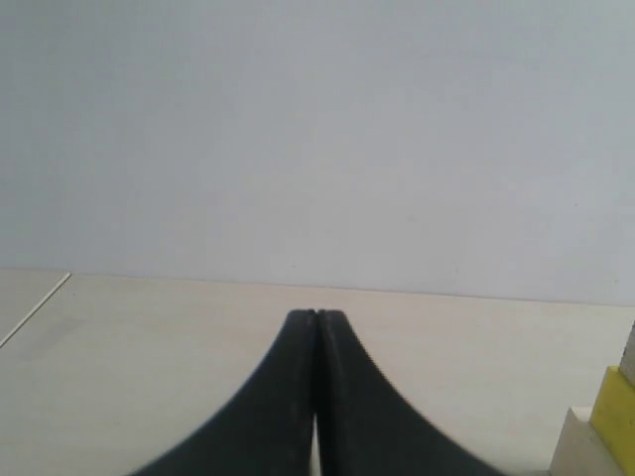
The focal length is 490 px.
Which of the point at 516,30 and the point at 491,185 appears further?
the point at 491,185

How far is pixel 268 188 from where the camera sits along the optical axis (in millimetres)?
716

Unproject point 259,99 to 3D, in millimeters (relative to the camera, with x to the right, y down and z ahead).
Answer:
(-77, -159, 666)

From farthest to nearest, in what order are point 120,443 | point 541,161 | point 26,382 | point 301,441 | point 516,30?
point 541,161
point 516,30
point 26,382
point 120,443
point 301,441

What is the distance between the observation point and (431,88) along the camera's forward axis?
25.79 inches

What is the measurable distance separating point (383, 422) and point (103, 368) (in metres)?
0.585

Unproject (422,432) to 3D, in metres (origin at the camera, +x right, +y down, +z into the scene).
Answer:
(0.015, 0.030, 0.069)

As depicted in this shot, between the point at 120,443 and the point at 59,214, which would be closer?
the point at 120,443

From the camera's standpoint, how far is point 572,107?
2.170 ft

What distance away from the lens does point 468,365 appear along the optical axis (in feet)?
2.020

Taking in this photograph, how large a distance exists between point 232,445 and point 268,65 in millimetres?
630

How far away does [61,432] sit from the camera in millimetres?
486

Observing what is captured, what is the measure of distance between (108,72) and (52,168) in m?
0.170

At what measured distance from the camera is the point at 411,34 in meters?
0.628

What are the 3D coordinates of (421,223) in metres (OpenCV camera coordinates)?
(0.158, 0.011, 0.731)

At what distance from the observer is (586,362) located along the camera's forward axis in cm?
63.5

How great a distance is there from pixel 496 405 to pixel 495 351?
10.4 centimetres

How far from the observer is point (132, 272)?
77.7 cm

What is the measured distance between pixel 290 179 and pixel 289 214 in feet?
0.180

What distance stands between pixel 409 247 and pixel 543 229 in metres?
0.197

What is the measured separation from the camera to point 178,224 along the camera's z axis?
743 millimetres

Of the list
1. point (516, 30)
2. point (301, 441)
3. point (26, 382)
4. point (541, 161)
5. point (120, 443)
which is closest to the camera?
point (301, 441)
